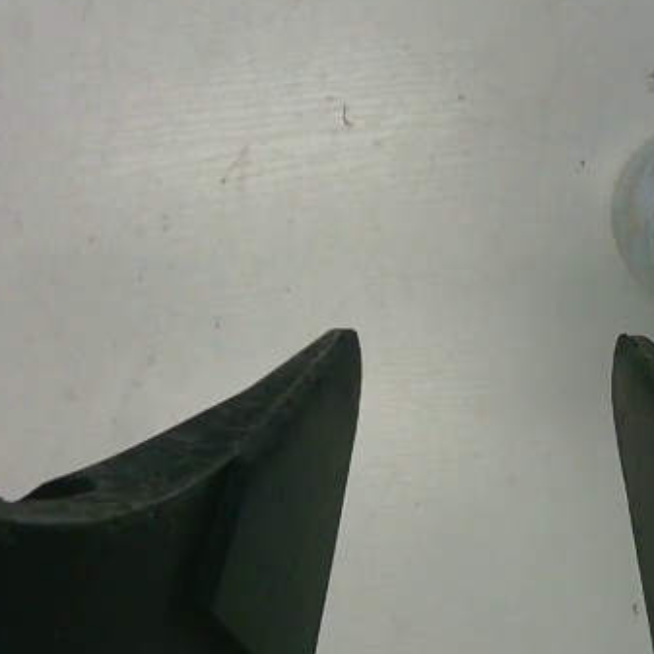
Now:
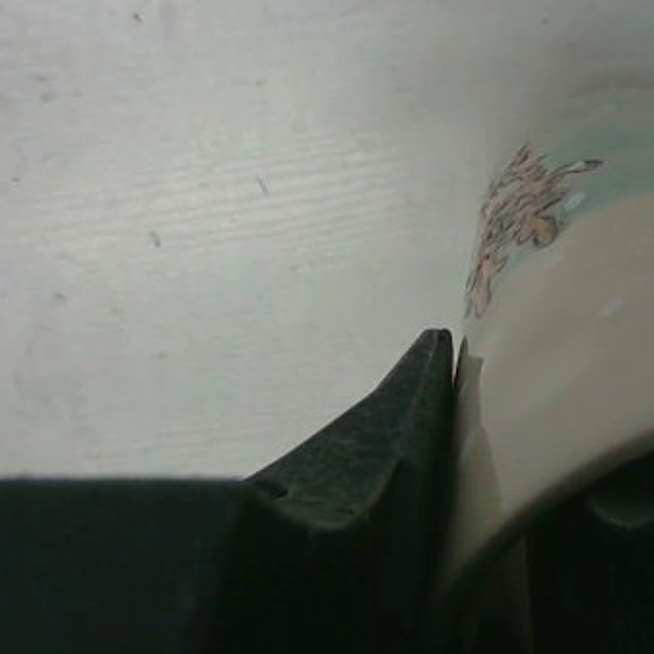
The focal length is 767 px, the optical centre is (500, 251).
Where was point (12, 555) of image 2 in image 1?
on the gripper
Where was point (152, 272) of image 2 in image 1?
[211, 345]
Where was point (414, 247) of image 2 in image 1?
[383, 335]
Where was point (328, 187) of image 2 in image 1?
[329, 290]
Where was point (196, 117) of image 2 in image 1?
[251, 242]
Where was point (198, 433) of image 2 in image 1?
hidden
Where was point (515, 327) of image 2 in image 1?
moved
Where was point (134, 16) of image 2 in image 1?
[222, 181]
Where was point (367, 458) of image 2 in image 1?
on the gripper
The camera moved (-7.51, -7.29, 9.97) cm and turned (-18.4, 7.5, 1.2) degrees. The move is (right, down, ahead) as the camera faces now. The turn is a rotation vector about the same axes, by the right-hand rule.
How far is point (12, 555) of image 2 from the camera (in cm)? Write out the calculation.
Match in image 1: it moves with the camera, so can't triangulate
Depth ~ 3.1 cm
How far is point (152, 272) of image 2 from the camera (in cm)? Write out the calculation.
Match in image 1: (211, 345)
Lens distortion: small
Without the rotation = (211, 345) rotated by (18.4, -7.5, -1.2) degrees = (84, 102)
Disparity in y = 102 - 272 = -170 px
Pixels from centre = 102 - 251 = -149 px
Depth = (focal length * move down - pixels from centre * move ahead) / disparity = (767 * (-7.29) - (-149) * 9.97) / (-170) = (-5591.43 - (-1485.53)) / (-170) = -4105.9 / (-170) = 24.2 cm
